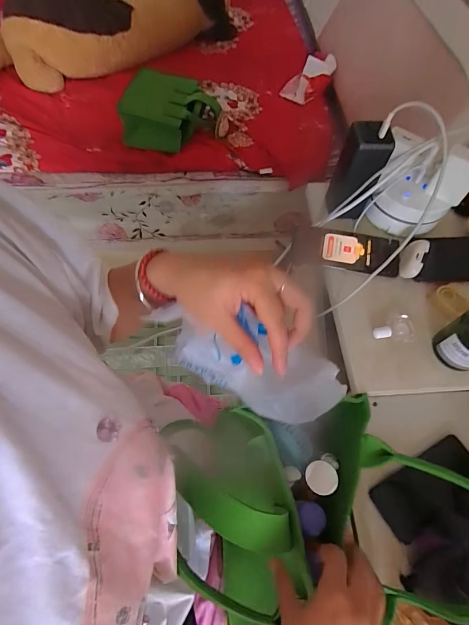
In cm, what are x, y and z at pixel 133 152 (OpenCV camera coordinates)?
(-28.9, -45.2, 96.2)

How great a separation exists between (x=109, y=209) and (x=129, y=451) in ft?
3.088

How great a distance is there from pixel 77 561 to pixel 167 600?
245 mm

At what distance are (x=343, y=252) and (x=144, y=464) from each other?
40.7cm

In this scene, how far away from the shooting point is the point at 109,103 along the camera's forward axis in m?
1.070

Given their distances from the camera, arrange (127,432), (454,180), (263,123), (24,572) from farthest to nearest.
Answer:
(263,123)
(454,180)
(127,432)
(24,572)

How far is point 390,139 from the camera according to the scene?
1.431 ft

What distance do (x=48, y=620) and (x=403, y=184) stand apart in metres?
0.597

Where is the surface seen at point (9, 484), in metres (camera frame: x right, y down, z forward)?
(-0.115, 0.088, 0.161)

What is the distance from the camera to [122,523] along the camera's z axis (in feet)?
0.685

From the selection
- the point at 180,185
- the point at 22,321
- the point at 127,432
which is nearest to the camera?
the point at 22,321

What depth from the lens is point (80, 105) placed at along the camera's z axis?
3.545 ft

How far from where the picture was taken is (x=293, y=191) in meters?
0.974

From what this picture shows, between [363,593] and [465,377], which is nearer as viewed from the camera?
[363,593]

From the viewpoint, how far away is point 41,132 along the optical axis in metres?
1.008

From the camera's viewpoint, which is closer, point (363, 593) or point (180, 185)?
point (363, 593)

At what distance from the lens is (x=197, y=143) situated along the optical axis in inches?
37.53

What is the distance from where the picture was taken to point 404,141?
0.474 meters

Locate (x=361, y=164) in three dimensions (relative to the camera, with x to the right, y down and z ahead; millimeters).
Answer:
(169, -195, 454)

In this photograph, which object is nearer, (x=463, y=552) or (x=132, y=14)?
(x=463, y=552)

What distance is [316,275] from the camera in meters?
0.493

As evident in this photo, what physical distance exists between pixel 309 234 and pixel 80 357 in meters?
0.399

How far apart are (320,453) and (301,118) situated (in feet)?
3.291
